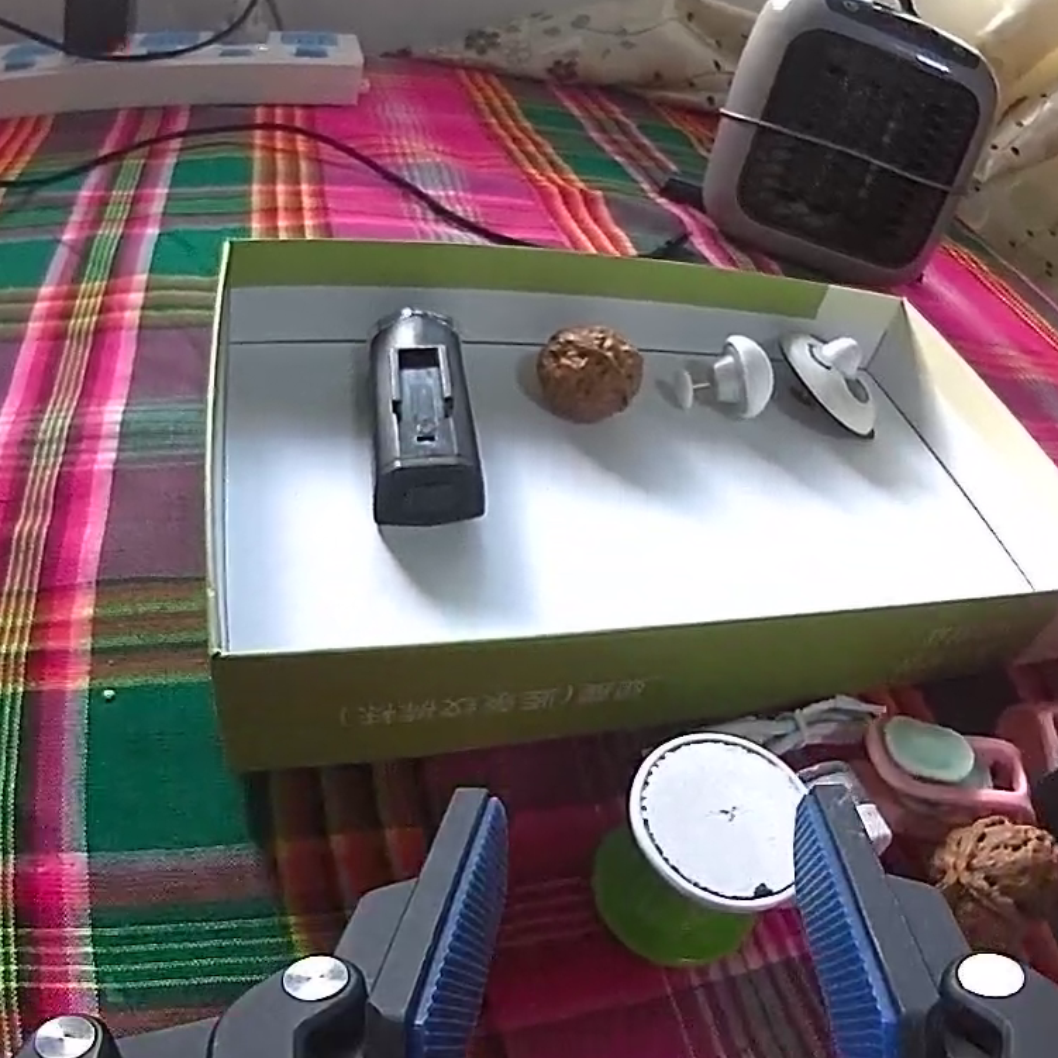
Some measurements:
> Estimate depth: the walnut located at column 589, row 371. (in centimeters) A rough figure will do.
Its depth is about 24 centimeters.
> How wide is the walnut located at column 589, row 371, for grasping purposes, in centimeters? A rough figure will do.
Maybe 3 centimeters.
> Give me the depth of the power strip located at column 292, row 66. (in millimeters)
That's 364 millimeters.
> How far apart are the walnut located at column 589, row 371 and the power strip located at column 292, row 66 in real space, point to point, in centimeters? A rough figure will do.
That's roughly 30 centimeters.
